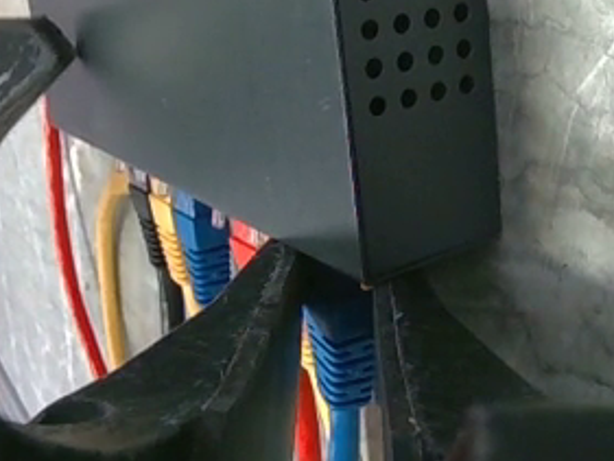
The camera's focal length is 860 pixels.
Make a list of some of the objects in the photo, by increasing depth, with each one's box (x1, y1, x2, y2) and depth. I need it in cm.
yellow ethernet cable: [151, 179, 201, 319]; 20.7 cm
black cable: [129, 179, 186, 332]; 23.1 cm
yellow ethernet cable: [96, 168, 129, 369]; 28.4 cm
red ethernet cable: [44, 111, 107, 378]; 34.6 cm

